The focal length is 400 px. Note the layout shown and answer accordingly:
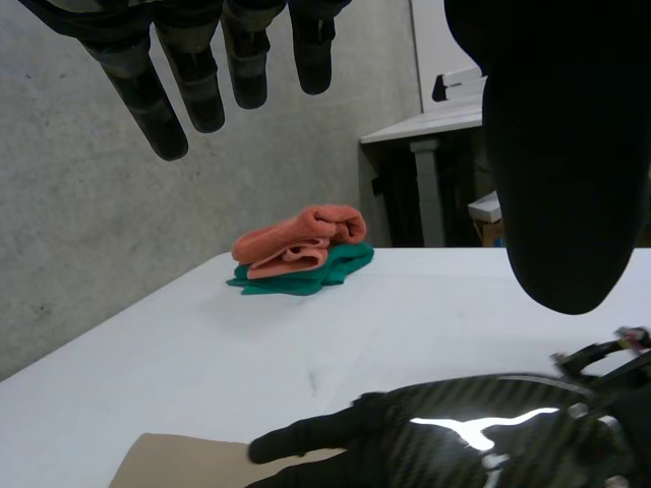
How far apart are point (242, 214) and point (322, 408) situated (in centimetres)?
78.0

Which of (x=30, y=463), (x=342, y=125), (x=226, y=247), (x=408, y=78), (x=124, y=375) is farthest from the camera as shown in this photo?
(x=408, y=78)

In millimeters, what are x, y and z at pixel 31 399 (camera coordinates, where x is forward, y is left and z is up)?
(556, 415, -213)

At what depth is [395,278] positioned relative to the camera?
0.682 meters

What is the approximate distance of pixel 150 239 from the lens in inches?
33.83

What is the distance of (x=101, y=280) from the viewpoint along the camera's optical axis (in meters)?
0.765

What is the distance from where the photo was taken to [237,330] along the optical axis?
0.614 meters

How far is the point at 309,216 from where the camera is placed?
26.60 inches

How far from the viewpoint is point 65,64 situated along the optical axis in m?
0.705

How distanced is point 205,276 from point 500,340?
0.634 metres

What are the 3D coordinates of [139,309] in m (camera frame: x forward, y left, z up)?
(0.782, 0.367, -0.122)

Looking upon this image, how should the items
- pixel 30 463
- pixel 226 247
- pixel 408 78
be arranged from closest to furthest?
pixel 30 463 → pixel 226 247 → pixel 408 78

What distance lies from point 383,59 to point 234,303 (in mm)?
1787

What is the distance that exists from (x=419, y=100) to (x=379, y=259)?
6.820ft

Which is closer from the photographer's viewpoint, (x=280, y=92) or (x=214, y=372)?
(x=214, y=372)

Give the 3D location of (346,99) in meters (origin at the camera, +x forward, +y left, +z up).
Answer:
(1.677, -0.084, 0.625)

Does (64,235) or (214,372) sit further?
(64,235)

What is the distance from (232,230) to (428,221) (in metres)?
1.014

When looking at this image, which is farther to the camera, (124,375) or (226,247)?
(226,247)

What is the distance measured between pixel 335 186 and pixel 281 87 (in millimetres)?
459

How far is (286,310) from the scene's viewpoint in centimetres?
64.8

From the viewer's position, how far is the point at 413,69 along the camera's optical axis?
2503 millimetres

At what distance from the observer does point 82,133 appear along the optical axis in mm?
732
